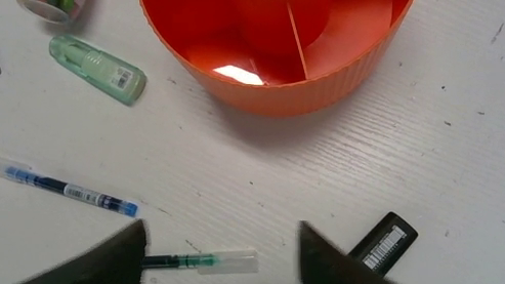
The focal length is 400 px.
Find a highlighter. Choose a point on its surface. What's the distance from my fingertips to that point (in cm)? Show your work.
Where the fingertips would meet: at (220, 229), depth ≈ 14.9 cm
Highlighter: at (120, 80), depth ≈ 29.8 cm
Ahead = object depth - fingertip depth = 29.8 - 14.9 = 14.9 cm
Right of the fingertips ≈ -8.1 cm
Down from the fingertips ≈ -9.4 cm
Total distance = √(ahead² + right² + down²) = √(14.9² + (-8.1)² + (-9.4)²) = 19.4 cm
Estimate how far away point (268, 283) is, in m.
0.28
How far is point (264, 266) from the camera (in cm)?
28.4
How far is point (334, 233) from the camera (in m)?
0.28
